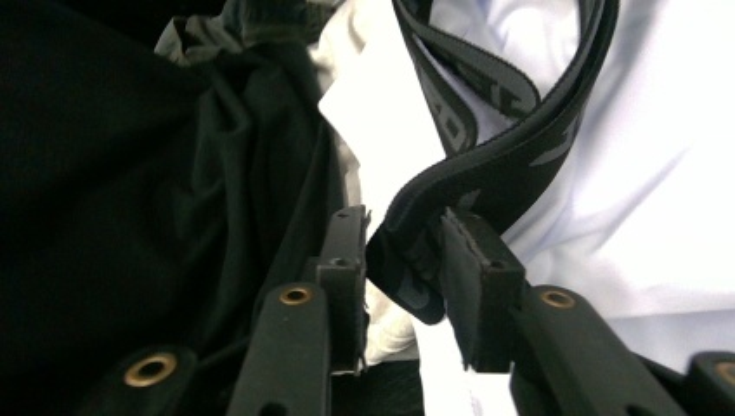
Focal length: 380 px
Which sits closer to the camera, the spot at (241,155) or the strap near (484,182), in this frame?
The strap near (484,182)
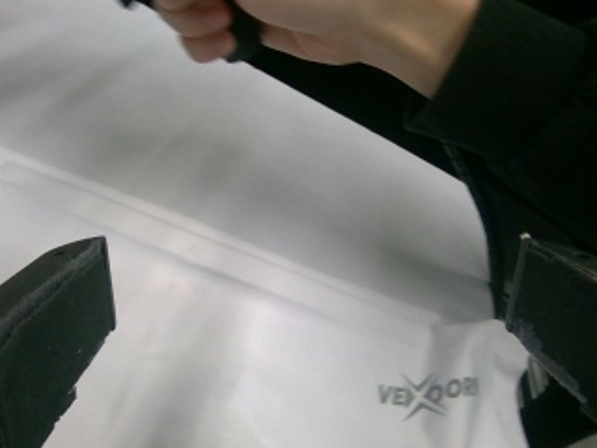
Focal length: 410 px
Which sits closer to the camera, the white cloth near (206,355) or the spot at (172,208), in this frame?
The white cloth near (206,355)
